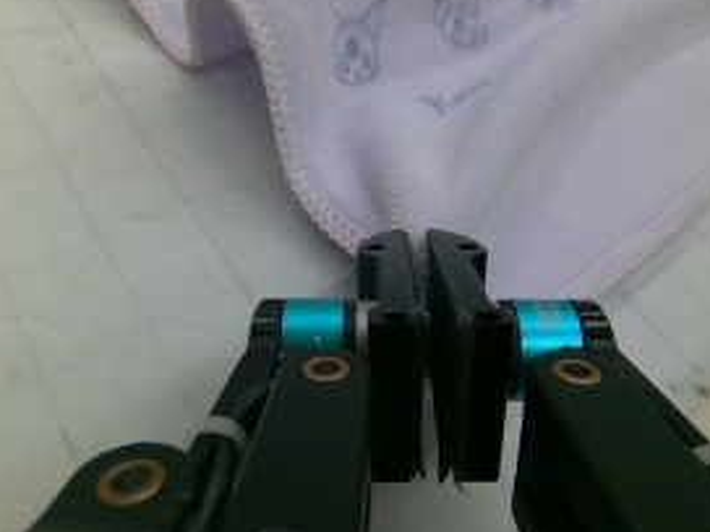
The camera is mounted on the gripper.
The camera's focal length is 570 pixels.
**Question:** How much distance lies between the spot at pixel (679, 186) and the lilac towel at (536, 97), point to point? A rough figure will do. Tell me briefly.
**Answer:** From the spot at pixel (679, 186) to the lilac towel at (536, 97) it is 5 cm.

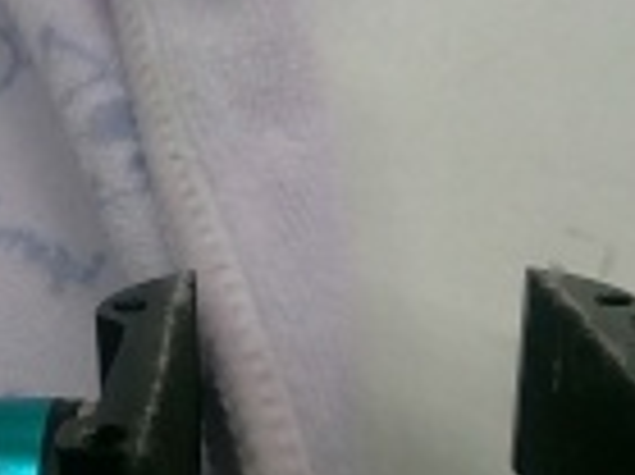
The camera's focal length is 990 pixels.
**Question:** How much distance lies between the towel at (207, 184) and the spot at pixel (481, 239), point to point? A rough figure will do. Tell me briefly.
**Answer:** From the towel at (207, 184) to the spot at pixel (481, 239) it is 4 cm.

